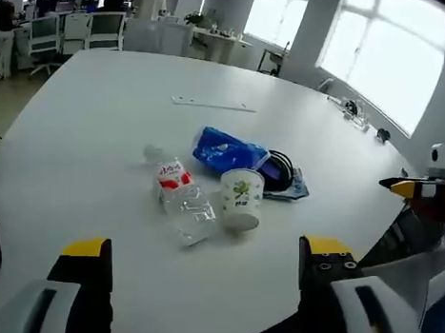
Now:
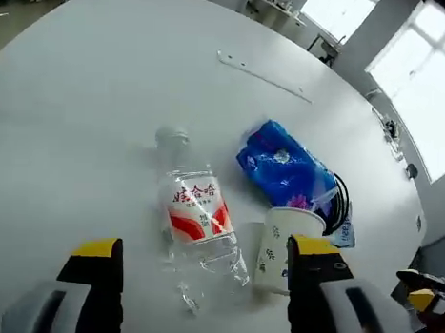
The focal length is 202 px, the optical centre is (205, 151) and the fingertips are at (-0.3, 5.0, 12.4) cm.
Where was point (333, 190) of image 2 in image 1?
[265, 156]
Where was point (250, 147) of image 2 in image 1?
[200, 147]
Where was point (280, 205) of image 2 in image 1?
[227, 171]
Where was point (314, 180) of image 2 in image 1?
[252, 156]
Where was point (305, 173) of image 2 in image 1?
[244, 154]
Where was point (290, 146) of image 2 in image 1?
[225, 139]
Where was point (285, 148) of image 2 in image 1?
[224, 142]
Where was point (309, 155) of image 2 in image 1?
[242, 142]
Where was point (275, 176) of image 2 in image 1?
[223, 160]
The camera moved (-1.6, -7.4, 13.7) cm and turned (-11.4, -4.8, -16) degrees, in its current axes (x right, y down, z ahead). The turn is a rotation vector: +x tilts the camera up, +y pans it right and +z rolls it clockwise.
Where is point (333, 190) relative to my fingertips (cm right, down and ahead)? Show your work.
Same point in image 1: (265, 156)
Lens distortion: too large to triangulate
Estimated depth ≈ 21.2 cm
Right of the camera ≈ 16.0 cm
Down from the camera ≈ 4.9 cm
From the fingertips = (right, down, depth) - fingertips = (16.0, 4.9, 21.2) - (-0.3, 5.0, 12.4) = (16.3, -0.1, 8.8) cm
Between the fingers? no
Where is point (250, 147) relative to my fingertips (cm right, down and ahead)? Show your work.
Same point in image 1: (200, 147)
Lens distortion: small
Corrected for the turn = (200, 147) rotated by (11.4, 4.8, 16) degrees = (224, 108)
Shift in y = 108 - 147 = -39 px
Pixels from centre = 108 - 151 = -43 px
Depth = (focal length * move down - pixels from centre * move ahead) / shift = (202 * (-7.4) - (-43) * 13.7) / (-39) = (-1494.8 - (-589.1)) / (-39) = -905.7 / (-39) = 23.2 cm
Right of the camera = (x - centre x) * depth / focal length = (250 - 205) * 23.2 / 202 = 5.2 cm
Down from the camera = (y - centre y) * depth / focal length = (147 - 151) * 23.2 / 202 = -0.5 cm
From the fingertips = (right, down, depth) - fingertips = (5.2, -0.5, 23.2) - (-0.3, 5.0, 12.4) = (5.5, -5.5, 10.8) cm
Between the fingers? no
